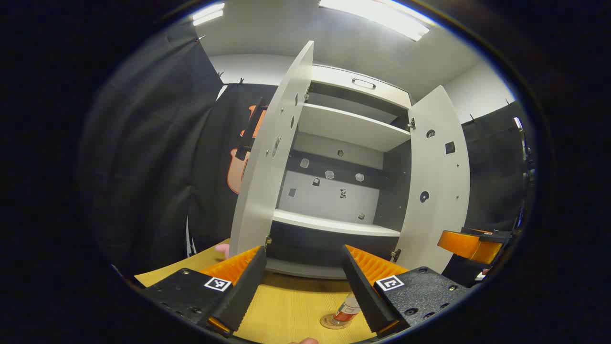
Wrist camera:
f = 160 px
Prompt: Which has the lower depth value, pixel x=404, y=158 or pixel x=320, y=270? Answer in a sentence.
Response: Measured from the camera, the closer of pixel x=404, y=158 and pixel x=320, y=270 is pixel x=320, y=270.

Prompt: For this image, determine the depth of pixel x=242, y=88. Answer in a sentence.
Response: In this image, the depth of pixel x=242, y=88 is roughly 98.3 centimetres.

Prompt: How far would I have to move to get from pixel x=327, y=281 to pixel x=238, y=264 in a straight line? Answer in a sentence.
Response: In the real scene, pixel x=327, y=281 and pixel x=238, y=264 are separated by 66.3 centimetres, point to point.

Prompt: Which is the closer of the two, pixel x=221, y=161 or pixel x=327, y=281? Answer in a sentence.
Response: Weighing pixel x=221, y=161 against pixel x=327, y=281 for camera distance, the nearer is pixel x=327, y=281.

